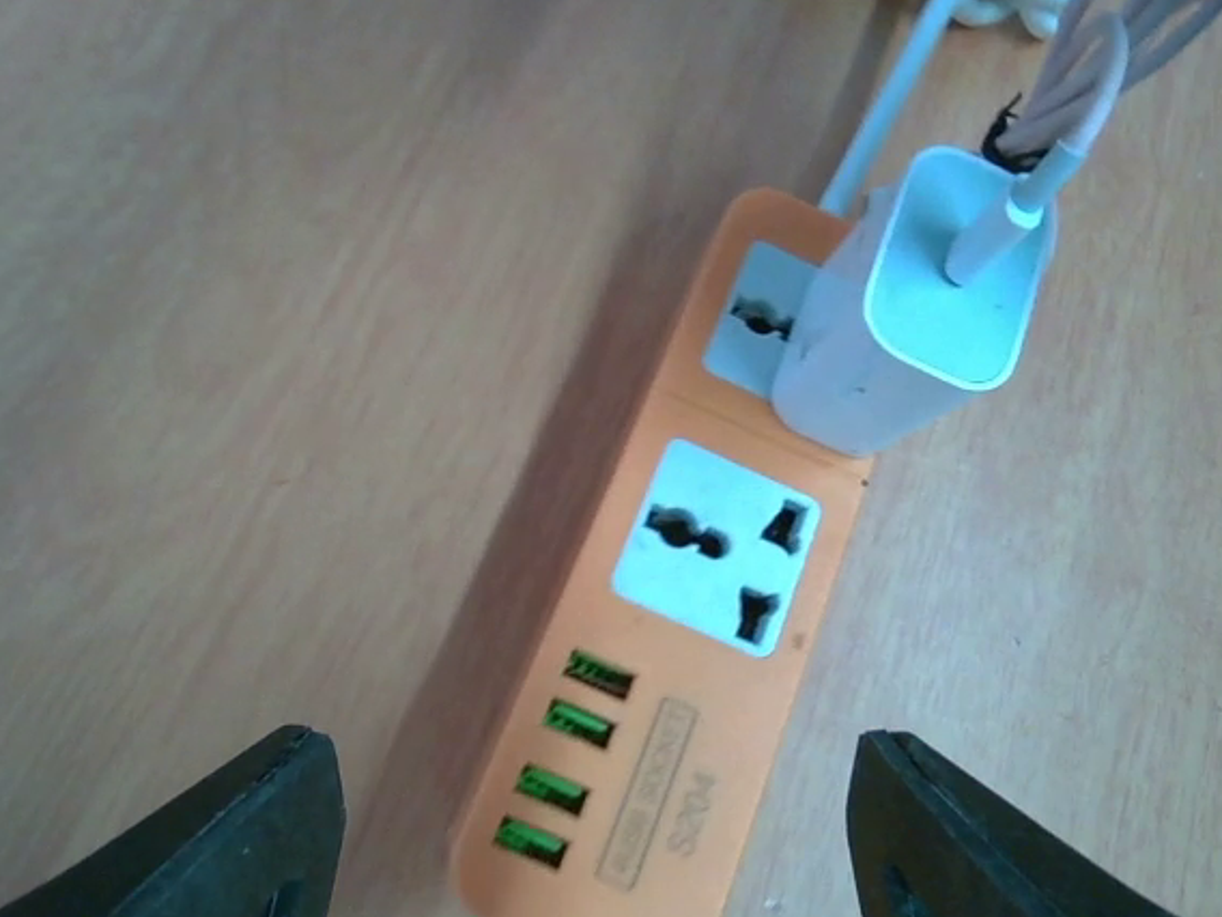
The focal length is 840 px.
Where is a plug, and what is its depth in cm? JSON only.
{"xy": [891, 345], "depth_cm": 13.2}
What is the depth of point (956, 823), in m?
0.069
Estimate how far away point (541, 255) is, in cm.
20.7
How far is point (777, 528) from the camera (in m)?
0.166
